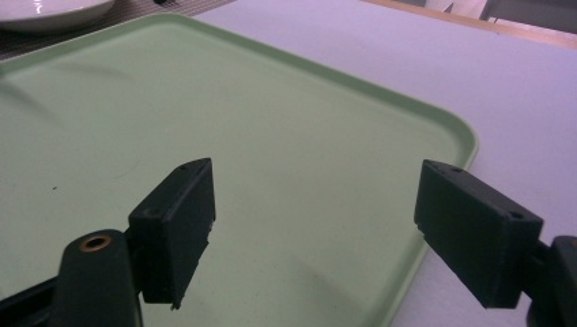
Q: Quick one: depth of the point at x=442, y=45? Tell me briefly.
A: Estimated at 13.0 in.
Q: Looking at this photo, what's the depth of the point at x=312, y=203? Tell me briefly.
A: About 6.9 in.
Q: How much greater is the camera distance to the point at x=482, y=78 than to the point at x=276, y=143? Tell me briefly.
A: By about 2.8 in.
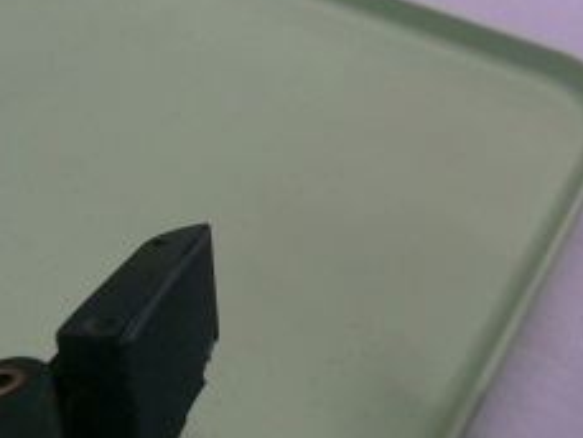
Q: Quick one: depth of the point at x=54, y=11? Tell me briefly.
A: Estimated at 10.5 in.
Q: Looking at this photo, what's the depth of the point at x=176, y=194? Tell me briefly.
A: About 7.3 in.
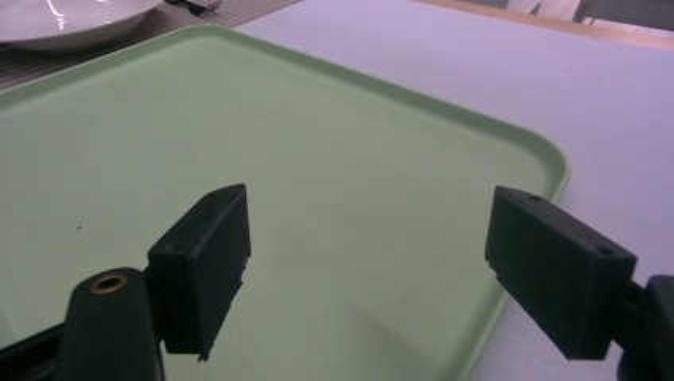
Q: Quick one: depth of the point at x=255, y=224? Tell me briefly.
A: Estimated at 7.3 in.
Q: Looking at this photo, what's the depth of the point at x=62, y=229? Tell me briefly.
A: About 7.4 in.
